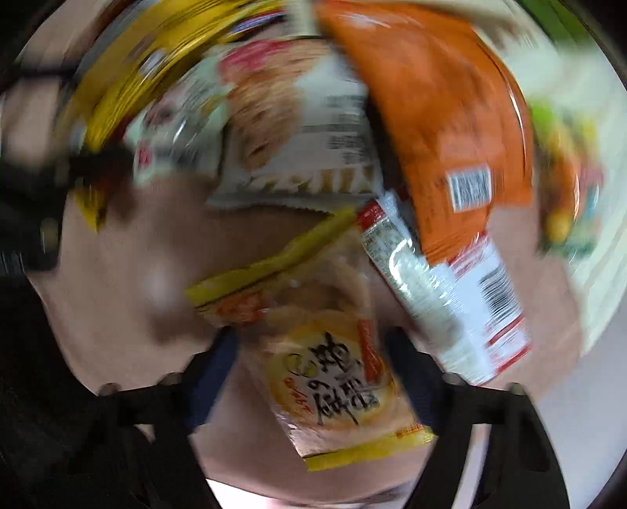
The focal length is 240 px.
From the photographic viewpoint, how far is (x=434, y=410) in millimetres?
58

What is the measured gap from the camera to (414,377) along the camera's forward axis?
72mm
